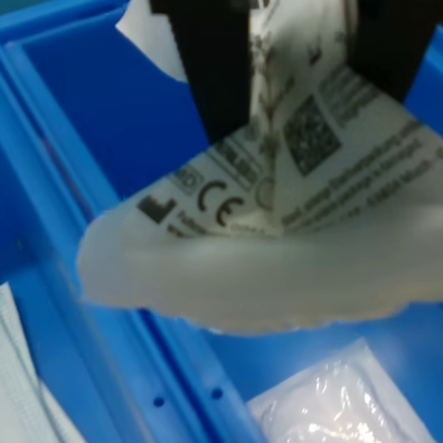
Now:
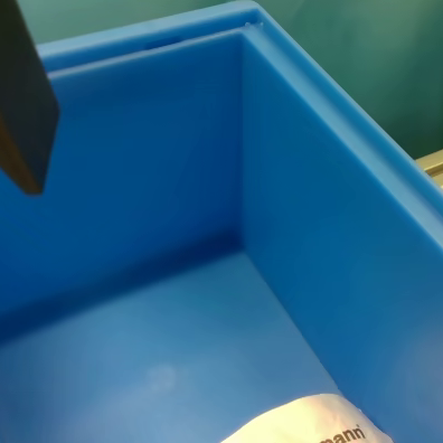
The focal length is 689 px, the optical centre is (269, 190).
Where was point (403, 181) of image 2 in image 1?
out of view
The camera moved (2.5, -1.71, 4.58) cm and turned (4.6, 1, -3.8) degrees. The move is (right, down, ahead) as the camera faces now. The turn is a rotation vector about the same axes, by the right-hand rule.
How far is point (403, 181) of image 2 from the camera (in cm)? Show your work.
In image 1: out of view, so can't triangulate
Estimated depth ≈ 21.1 cm
